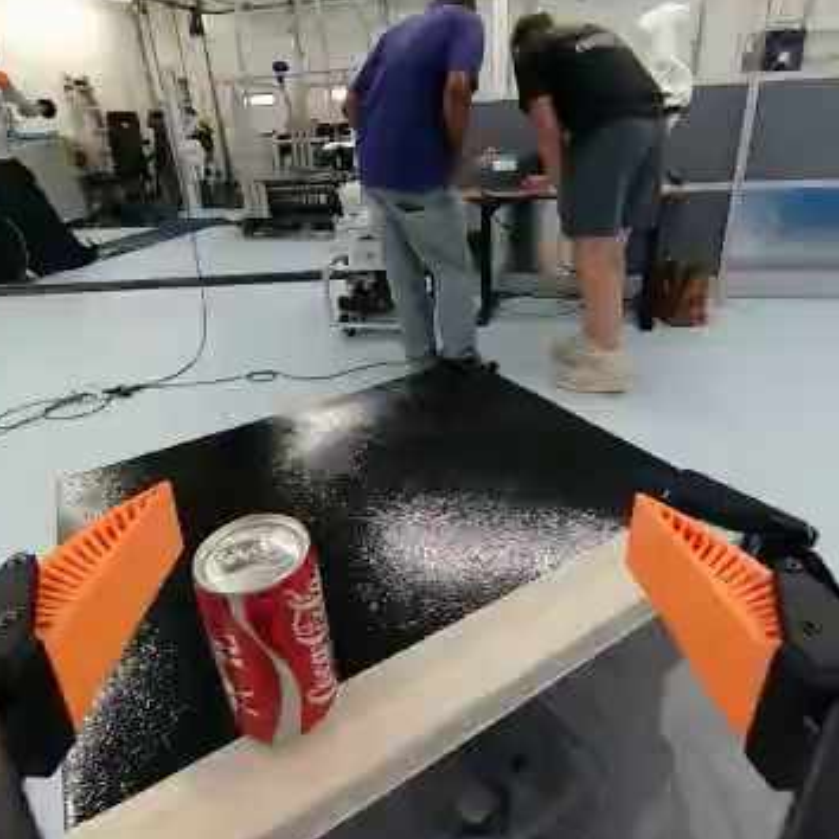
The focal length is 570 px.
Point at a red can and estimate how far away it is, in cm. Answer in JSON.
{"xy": [257, 567], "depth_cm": 25.8}
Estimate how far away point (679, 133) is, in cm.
315.1
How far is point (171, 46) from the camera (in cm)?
755.8
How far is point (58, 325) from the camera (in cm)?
373.9
